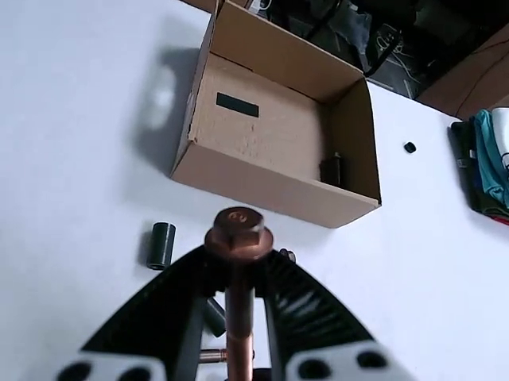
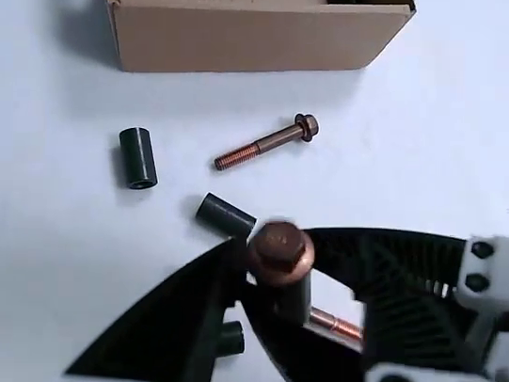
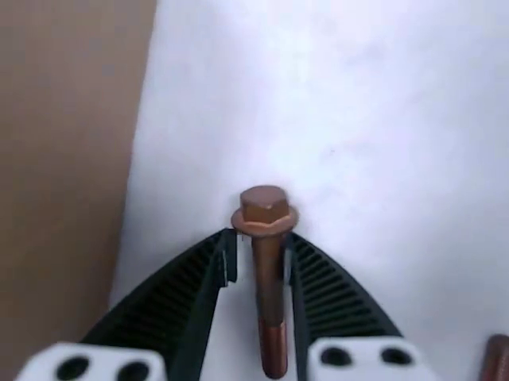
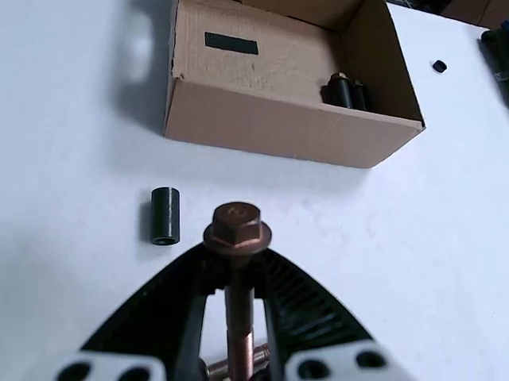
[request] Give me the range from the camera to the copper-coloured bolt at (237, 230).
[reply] 11.2 centimetres.
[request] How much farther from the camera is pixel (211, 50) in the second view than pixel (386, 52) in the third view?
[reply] 17.8 centimetres.
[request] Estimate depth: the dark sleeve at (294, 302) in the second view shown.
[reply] 11.6 centimetres.
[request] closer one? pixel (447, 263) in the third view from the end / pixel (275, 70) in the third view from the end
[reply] Pixel (447, 263) in the third view from the end.
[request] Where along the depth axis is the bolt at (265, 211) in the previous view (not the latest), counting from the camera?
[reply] 10.5 centimetres.
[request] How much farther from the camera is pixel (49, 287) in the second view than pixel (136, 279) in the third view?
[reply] 10.4 centimetres.
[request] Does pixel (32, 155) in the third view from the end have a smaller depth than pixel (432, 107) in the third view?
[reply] Nope.
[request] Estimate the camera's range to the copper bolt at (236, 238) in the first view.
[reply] 11.4 centimetres.
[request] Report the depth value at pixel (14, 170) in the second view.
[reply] 25.2 centimetres.
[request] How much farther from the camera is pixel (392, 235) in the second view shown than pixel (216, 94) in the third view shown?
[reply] 3.8 centimetres.
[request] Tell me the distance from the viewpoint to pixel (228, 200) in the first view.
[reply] 34.4 centimetres.
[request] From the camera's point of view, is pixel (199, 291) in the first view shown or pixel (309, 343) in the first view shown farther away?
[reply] Pixel (199, 291) in the first view shown.
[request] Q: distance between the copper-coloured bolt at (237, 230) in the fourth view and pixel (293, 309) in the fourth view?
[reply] 3.0 centimetres.
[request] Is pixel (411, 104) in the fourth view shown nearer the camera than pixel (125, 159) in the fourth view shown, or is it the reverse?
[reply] Pixel (125, 159) in the fourth view shown.
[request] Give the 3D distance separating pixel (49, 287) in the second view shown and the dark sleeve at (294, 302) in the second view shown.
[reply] 17.1 centimetres.
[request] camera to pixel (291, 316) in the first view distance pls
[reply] 9.1 centimetres.
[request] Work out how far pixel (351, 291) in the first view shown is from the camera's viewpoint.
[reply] 35.7 centimetres.
